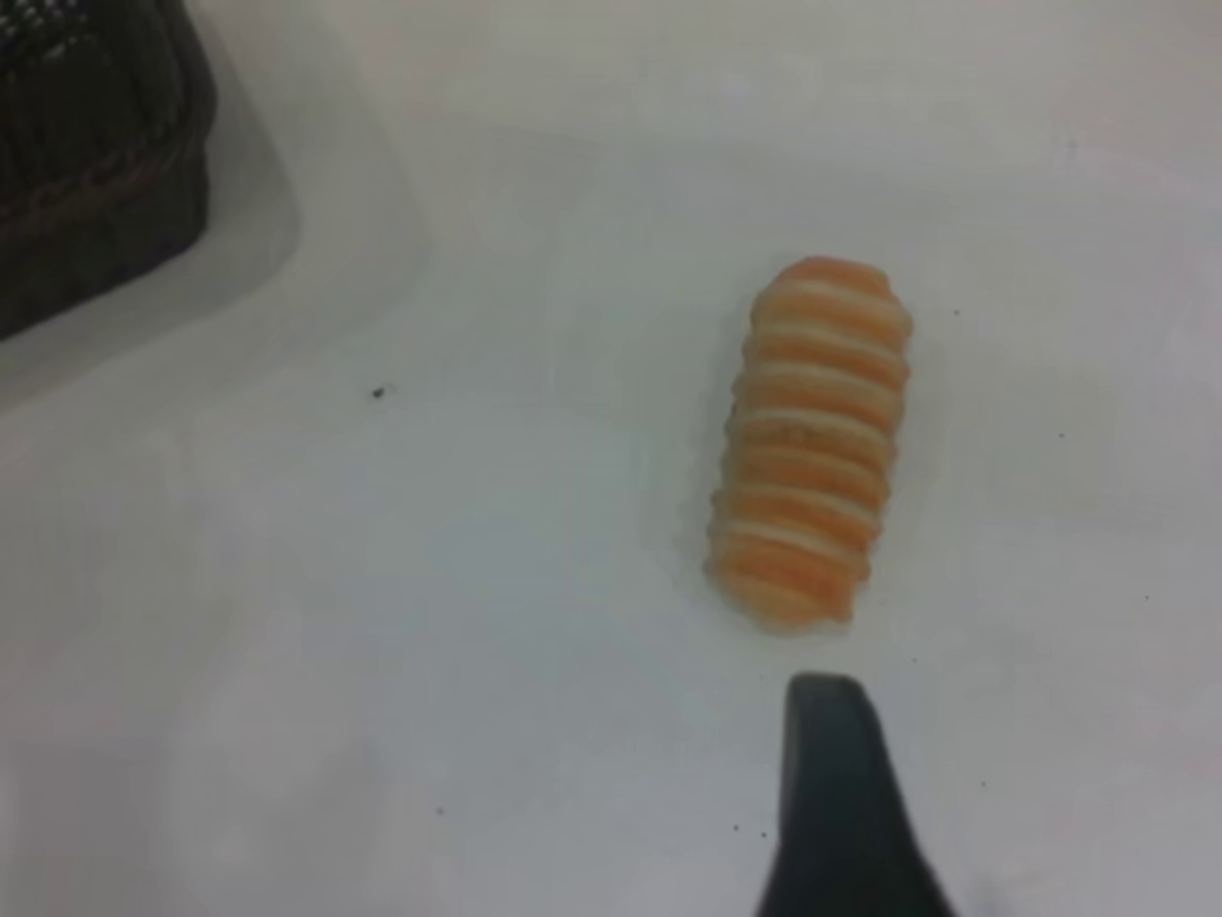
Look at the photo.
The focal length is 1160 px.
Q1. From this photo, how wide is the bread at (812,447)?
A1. 6.3 centimetres

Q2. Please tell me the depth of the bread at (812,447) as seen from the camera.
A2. 42.0 centimetres

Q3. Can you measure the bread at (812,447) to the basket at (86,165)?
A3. 30.3 centimetres

